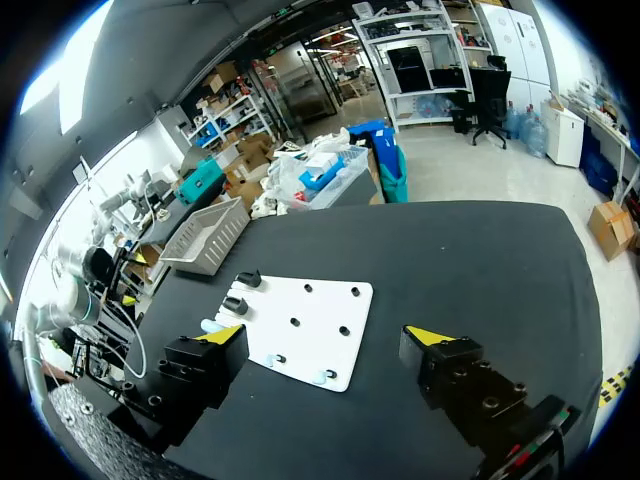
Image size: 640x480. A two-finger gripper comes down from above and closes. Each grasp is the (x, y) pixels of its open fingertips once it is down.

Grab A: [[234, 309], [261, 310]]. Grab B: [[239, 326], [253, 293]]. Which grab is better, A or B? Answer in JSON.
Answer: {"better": "B", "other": "finger_hits_object"}

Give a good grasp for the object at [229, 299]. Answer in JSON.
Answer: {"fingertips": [[234, 319], [244, 297]]}

